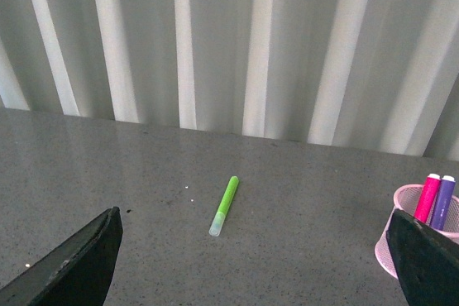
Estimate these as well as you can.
**Question:** Give the lateral move that would center the gripper on the pink pen at <430, 189>. Round it. Reply in plain English.
**Answer:** Something like 9 inches to the right.

**Question:** Along the direction of approach, how far does the pink pen at <430, 189> lie ahead of the tips? Round it. Reply in plain English.
**Answer:** 9 inches ahead.

**Question:** How far off is the green marker at <224, 206> from whoever took this picture? Round it. Reply in plain English.
**Answer:** About 20 inches.

